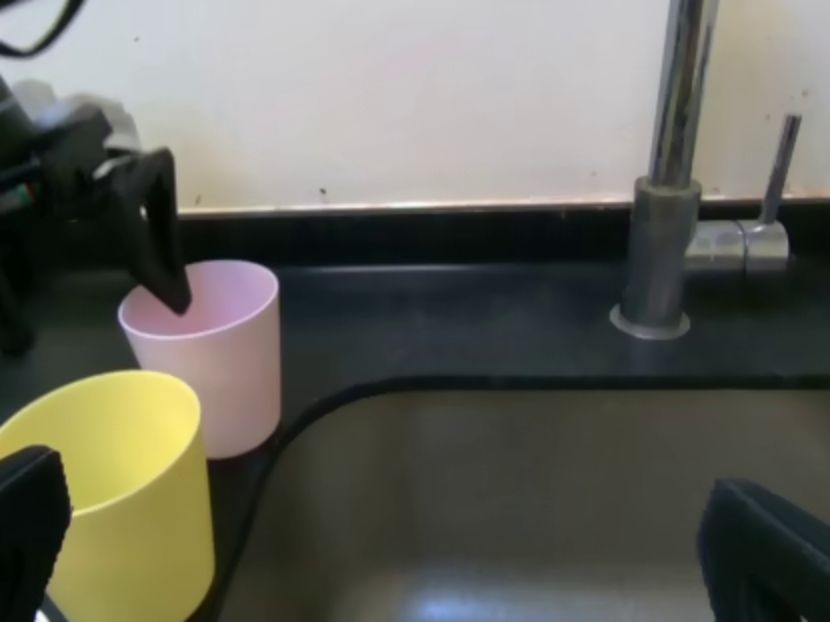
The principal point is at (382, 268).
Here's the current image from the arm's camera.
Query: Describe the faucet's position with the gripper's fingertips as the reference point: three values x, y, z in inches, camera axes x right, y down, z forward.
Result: 6.9, -2.0, 11.5
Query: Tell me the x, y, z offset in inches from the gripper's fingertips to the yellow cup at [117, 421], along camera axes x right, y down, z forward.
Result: -4.3, 1.1, 6.7
